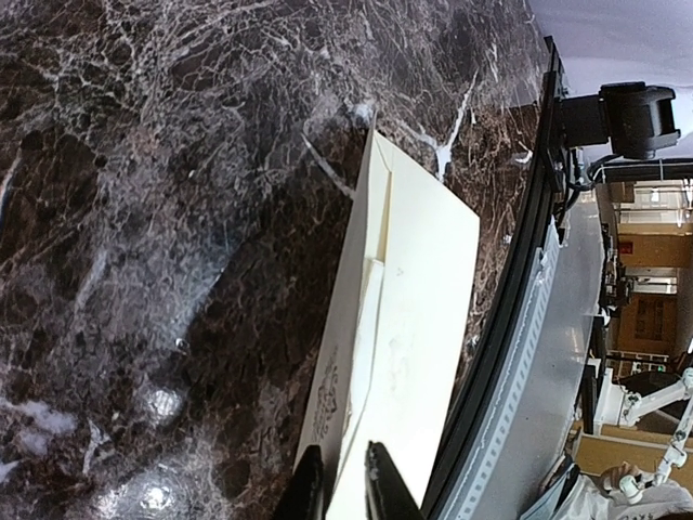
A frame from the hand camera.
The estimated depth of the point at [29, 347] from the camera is 7.1 cm.
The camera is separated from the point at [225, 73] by 10.8 cm.
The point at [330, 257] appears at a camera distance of 14.3 cm.
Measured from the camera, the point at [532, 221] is 31.5 cm away.
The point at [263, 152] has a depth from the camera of 12.0 cm.
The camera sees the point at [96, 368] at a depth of 8.4 cm.
